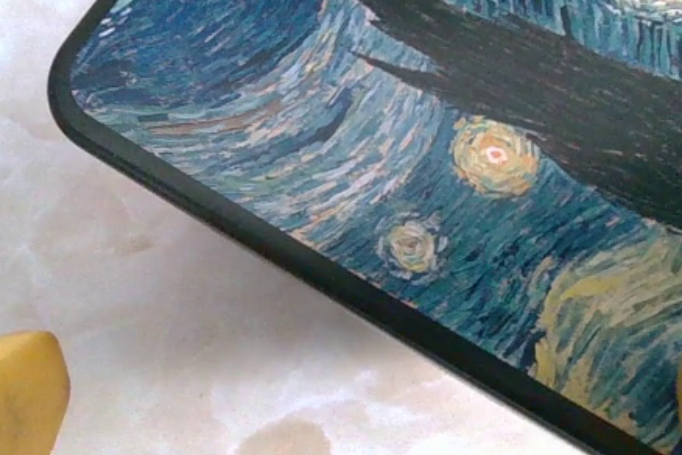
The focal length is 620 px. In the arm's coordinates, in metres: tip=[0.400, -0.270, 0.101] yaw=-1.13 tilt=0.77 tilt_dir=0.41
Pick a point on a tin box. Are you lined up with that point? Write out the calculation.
Tin box: at (530, 47)
Where the gripper would land, going straight down: (358, 359)
Gap right in the image ≈ 0.027 m
Gap up in the image ≈ 0.052 m
Image right, in the arm's axes = (cos(yaw), sin(yaw)) = (cos(-1.13), sin(-1.13)) = (0.427, -0.904)
Image up, in the arm's axes = (-sin(yaw), cos(yaw)) = (0.904, 0.427)
Move = gap right × image right + gap up × image up = 0.027 × (0.427, -0.904) + 0.052 × (0.904, 0.427) = (0.059, -0.002) m
Goal = tip + move = (0.400, -0.270) + (0.059, -0.002) = (0.459, -0.272) m
Length of the move = √(0.059² + (-0.002)²) = 0.059 m
Lined up (within 0.02 m)? 0.059 ≥ 0.02, so no
